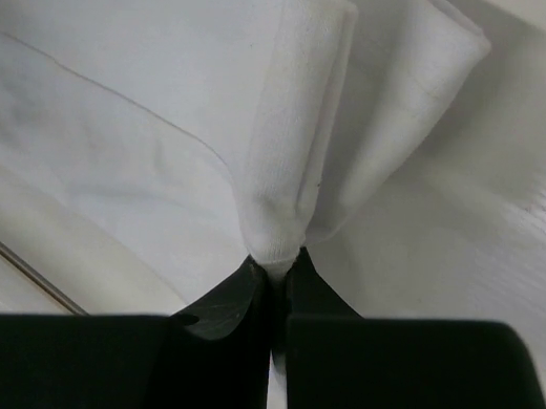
How far away from the viewer does point (112,209) sit? No need to be exact.
Answer: 26 cm from the camera.
Tell me if point (495,209) is farther away than point (137,4).
Answer: no
what depth is point (387,240) at
No need to be exact.
Answer: Depth: 16 cm.
Please tell me the depth of point (248,116) as seen from the camera. No need to be exact.
Answer: It's 16 cm away.
